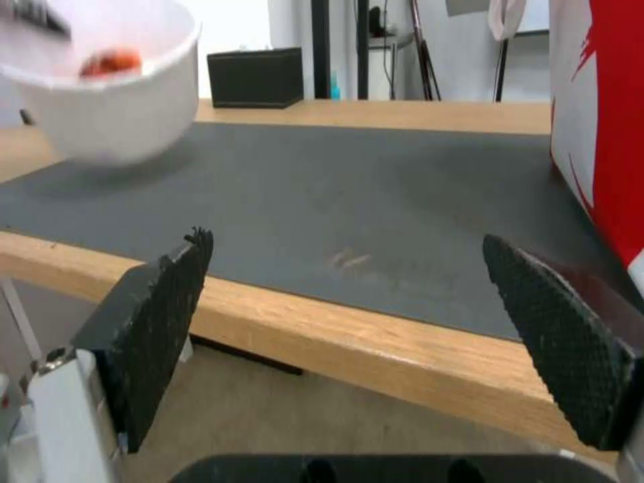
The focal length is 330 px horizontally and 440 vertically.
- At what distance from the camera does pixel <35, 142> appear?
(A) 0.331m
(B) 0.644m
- B
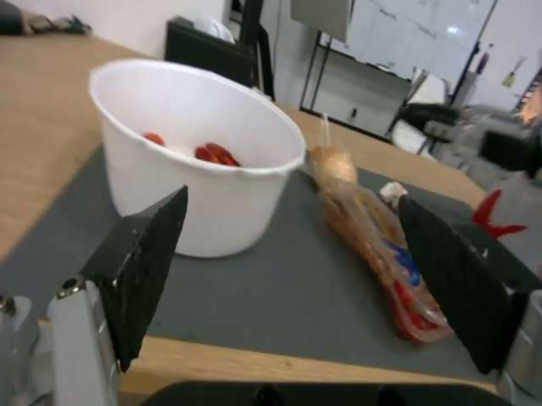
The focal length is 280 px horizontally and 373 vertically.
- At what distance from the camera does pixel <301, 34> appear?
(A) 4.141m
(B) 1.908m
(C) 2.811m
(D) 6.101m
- C
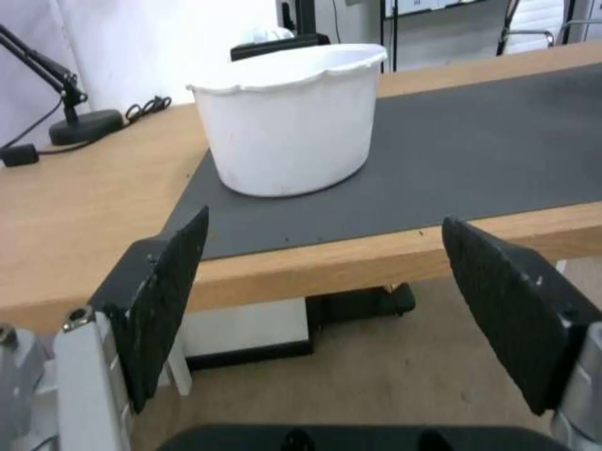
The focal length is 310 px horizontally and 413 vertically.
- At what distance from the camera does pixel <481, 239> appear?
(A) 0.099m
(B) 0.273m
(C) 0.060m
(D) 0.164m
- A
